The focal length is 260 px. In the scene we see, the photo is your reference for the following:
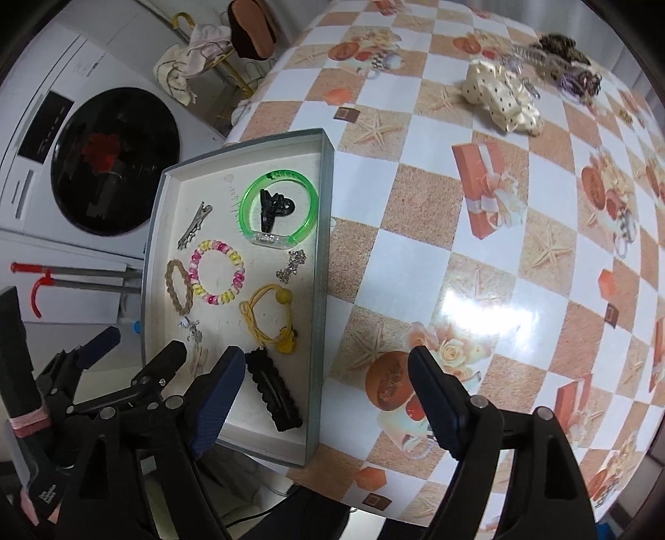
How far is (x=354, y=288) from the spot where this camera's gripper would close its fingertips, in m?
0.09

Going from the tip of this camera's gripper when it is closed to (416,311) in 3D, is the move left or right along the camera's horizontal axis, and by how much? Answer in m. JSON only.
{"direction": "right", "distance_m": 0.071}

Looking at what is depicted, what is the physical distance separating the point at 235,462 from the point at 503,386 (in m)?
1.10

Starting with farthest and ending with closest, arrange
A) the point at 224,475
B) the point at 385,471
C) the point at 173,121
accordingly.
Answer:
the point at 224,475
the point at 173,121
the point at 385,471

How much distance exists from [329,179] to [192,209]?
0.17m

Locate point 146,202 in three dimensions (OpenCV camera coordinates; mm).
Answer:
(-631, -286, 709)

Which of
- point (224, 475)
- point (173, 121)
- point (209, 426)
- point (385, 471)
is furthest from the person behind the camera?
point (224, 475)

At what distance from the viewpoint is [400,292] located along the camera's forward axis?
0.658 feet

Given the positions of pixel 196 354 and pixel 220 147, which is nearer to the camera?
pixel 196 354

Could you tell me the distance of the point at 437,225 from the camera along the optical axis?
0.20m

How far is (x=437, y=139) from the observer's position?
7.86 inches

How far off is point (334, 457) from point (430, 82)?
1.342ft

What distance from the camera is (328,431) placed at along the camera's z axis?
20.5cm

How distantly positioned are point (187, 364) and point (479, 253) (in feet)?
1.04

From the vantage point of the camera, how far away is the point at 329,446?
204mm

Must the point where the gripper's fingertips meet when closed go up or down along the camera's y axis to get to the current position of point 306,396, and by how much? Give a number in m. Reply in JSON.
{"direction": "down", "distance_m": 0.063}

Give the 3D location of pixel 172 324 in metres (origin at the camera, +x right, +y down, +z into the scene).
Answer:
(-0.181, 0.048, 0.262)

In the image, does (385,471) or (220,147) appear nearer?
(385,471)

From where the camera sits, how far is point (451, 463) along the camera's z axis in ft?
0.55

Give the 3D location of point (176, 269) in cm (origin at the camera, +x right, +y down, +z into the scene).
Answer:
(-17.7, -1.7, 26.6)

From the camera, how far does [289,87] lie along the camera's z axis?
25.2 cm

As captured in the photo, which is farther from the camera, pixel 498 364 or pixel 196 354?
pixel 196 354

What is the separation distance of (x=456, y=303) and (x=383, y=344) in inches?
2.71

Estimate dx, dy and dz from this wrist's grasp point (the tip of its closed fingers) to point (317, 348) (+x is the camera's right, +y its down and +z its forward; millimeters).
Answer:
(-8, 14, 65)

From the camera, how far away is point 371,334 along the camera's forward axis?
20.5 cm

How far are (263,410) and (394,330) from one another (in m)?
0.15

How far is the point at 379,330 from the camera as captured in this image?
0.20m
